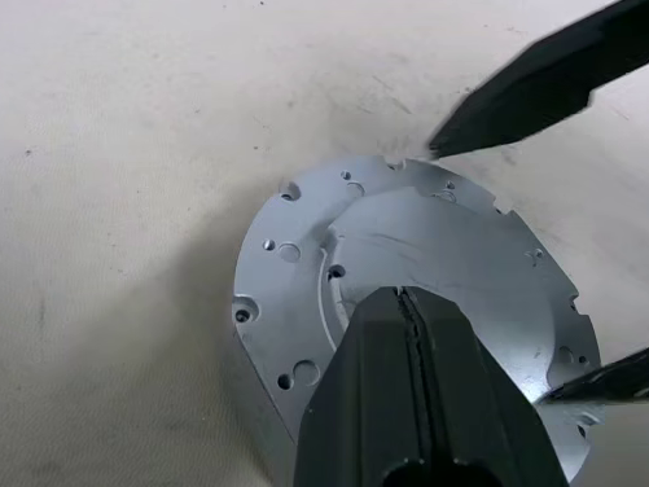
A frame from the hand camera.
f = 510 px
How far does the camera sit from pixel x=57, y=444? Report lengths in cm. 10.9
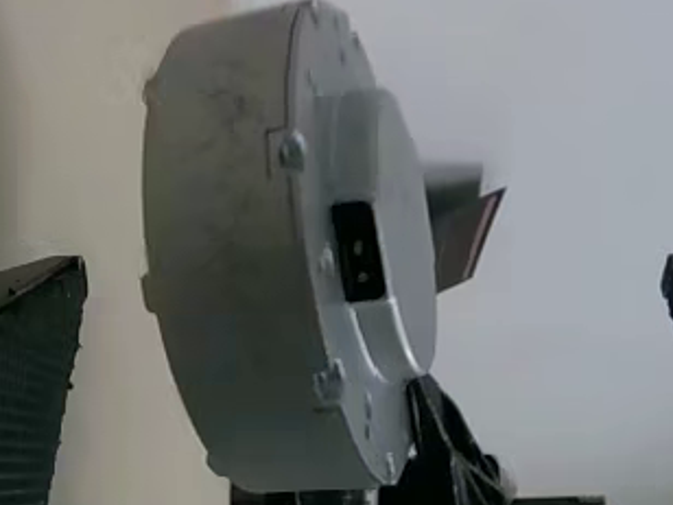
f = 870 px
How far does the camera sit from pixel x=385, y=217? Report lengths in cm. 11.9
